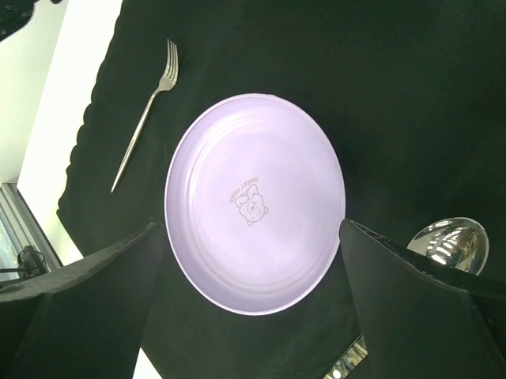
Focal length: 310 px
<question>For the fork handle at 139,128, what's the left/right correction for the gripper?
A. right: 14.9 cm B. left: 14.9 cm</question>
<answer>B</answer>
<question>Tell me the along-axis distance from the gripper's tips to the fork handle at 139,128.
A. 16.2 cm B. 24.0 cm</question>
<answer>B</answer>
